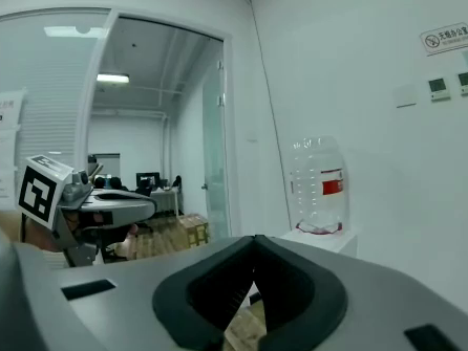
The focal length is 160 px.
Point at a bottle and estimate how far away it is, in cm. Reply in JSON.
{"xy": [317, 185], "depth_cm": 63.1}
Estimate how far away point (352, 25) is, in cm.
63.5
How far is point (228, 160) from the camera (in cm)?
114.3
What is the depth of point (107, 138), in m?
3.398
